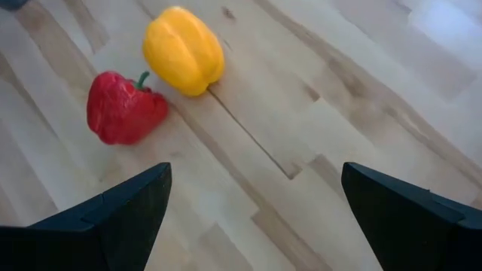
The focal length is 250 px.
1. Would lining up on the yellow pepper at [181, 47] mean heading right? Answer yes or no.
No.
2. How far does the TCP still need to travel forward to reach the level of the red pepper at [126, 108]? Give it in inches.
About 5.2 in along the axis.
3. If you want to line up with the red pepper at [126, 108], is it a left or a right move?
Left for the red pepper at [126, 108].
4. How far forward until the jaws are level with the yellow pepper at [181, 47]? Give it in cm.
14.5 cm more.
